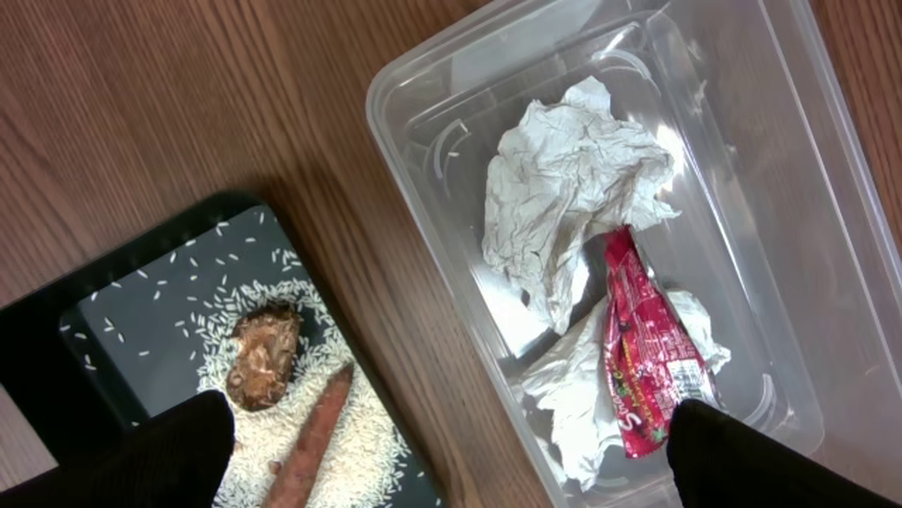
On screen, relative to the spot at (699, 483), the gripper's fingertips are higher.
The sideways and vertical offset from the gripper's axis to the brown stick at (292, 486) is 0.100 m left and 0.184 m down.
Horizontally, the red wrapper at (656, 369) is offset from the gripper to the right.
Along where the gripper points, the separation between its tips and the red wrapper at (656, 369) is 0.145 m.
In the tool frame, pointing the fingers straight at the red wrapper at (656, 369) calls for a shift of 0.122 m right and 0.109 m down.
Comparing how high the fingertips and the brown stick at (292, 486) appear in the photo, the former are higher.
